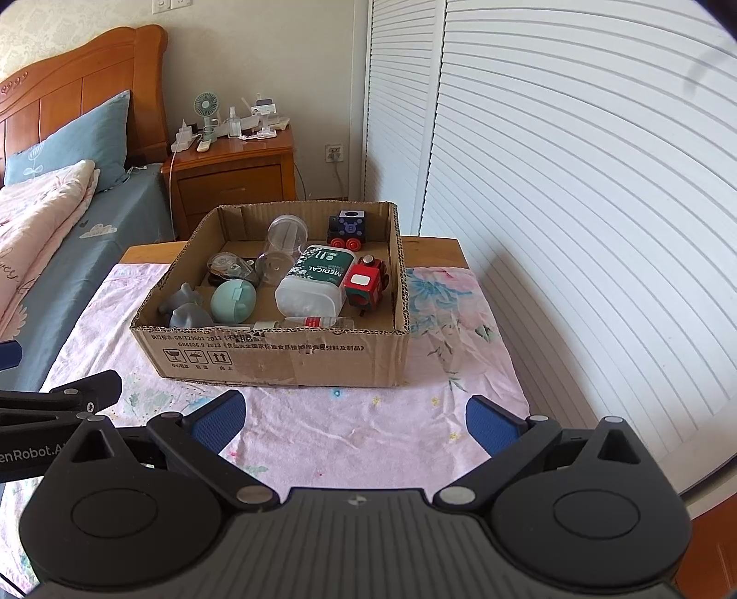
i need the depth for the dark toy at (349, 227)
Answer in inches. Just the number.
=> 17.2
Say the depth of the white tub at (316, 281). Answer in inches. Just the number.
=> 13.3
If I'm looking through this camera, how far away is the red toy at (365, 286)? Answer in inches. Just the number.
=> 12.9
